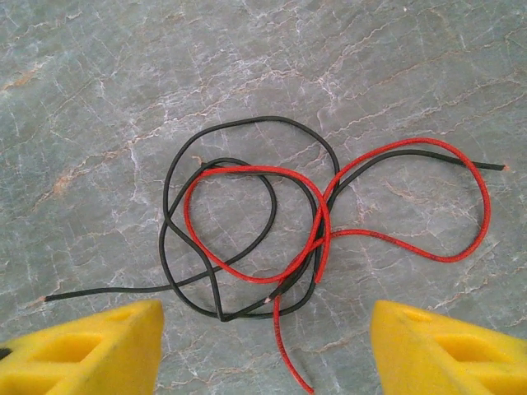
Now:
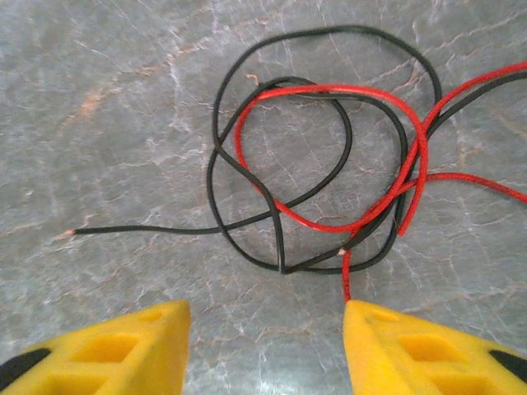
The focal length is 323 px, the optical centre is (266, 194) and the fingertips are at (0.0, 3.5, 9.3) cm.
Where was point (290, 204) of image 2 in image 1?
[230, 261]
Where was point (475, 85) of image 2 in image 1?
[364, 160]
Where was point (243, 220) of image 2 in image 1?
[192, 277]
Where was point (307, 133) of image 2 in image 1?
[242, 202]
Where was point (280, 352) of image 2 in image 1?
[228, 390]
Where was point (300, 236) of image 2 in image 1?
[240, 287]
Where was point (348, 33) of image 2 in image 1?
[270, 122]
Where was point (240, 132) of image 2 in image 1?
[189, 202]
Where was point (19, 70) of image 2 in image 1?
[1, 156]
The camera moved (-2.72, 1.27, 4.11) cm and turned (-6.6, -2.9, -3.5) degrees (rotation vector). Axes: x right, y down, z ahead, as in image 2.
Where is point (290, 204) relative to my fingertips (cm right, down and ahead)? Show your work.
Same point in image 1: (230, 261)
Lens distortion: small
Without the rotation = (230, 261) rotated by (6.6, 2.9, 3.5) degrees = (244, 221)
Disparity in x = 244 - 290 = -46 px
Pixels from centre = 244 - 266 = -22 px
Depth = (focal length * move right - pixels from centre * move ahead) / disparity = (323 * (-2.72) - (-22) * 4.11) / (-46) = (-878.56 - (-90.42)) / (-46) = -788.14 / (-46) = 17.1 cm
Right of the camera = (x - centre x) * depth / focal length = (290 - 266) * 17.1 / 323 = 1.3 cm
Down from the camera = (y - centre y) * depth / focal length = (204 - 194) * 17.1 / 323 = 0.5 cm
Offset = (right, down, depth) - fingertips = (1.3, 0.5, 17.1) - (0.0, 3.5, 9.3) = (1.3, -3.0, 7.8) cm
Is that point where the fingertips would close? no
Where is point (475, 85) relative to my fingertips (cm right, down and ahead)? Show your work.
Same point in image 1: (364, 160)
Lens distortion: small
Without the rotation = (364, 160) rotated by (6.6, 2.9, 3.5) degrees = (387, 128)
Disparity in x = 387 - 475 = -88 px
Pixels from centre = 387 - 266 = 121 px
Depth = (focal length * move right - pixels from centre * move ahead) / disparity = (323 * (-2.72) - 121 * 4.11) / (-88) = (-878.56 - 497.31) / (-88) = -1375.87 / (-88) = 15.6 cm
Right of the camera ≈ 10.2 cm
Down from the camera ≈ -5.4 cm
Offset = (right, down, depth) - fingertips = (10.2, -5.4, 15.6) - (0.0, 3.5, 9.3) = (10.2, -8.9, 6.3) cm
Is that point where the fingertips would close? no
